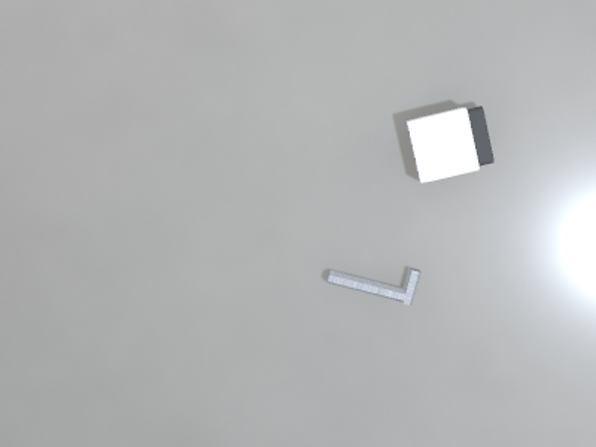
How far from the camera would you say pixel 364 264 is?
38.6cm

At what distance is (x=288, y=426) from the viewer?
40.3 centimetres

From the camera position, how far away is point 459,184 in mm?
375

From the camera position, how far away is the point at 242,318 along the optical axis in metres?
0.396

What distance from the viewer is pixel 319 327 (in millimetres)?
393

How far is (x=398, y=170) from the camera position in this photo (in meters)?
0.376

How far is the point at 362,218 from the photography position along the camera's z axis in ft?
1.252

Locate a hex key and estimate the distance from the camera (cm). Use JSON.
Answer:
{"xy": [379, 288], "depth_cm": 38.1}

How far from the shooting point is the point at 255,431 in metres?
0.405

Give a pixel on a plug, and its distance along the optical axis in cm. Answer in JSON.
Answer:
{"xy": [450, 143], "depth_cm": 36.0}
